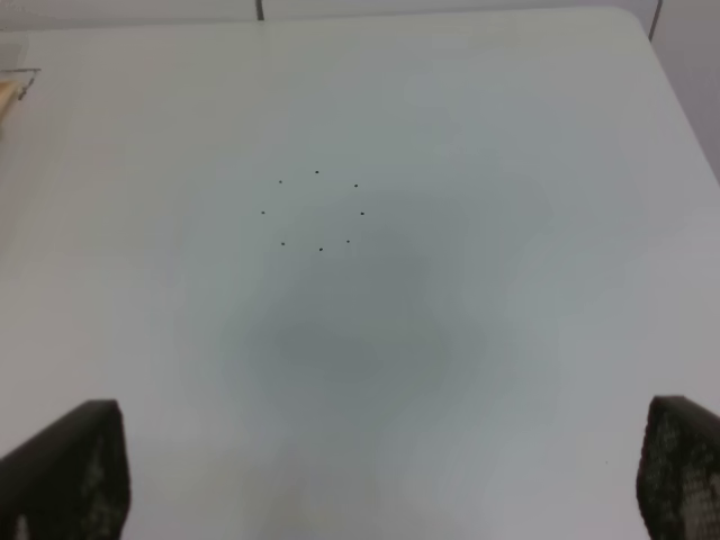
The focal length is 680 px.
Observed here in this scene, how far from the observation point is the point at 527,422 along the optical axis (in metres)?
0.401

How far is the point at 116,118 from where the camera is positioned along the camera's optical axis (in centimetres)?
59.4

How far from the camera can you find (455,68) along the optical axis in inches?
25.10

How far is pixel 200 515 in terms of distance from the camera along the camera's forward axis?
368 millimetres

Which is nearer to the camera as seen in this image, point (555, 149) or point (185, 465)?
point (185, 465)

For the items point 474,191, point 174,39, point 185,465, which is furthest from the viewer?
point 174,39

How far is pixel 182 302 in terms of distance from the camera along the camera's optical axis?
0.462m

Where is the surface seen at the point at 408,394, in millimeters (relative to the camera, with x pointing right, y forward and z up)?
(28, 413, -74)

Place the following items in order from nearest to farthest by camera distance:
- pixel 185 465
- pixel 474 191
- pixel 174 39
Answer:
pixel 185 465, pixel 474 191, pixel 174 39

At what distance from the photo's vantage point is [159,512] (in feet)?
1.212

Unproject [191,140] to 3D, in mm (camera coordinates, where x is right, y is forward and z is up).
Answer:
(-142, 573, 109)

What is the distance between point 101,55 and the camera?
65.7 centimetres

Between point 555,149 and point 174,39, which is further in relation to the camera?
point 174,39

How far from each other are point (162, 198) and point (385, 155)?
0.178m

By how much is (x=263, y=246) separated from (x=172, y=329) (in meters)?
0.089

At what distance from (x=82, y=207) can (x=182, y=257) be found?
0.098 metres

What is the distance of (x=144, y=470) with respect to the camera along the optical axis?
1.263ft

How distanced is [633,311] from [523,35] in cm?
33.7

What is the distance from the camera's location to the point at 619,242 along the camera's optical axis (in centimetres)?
49.2

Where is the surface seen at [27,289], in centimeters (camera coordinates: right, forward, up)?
(-22.8, 47.1, -1.3)

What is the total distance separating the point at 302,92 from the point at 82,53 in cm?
22.2

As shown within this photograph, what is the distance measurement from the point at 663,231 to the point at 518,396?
0.183 m
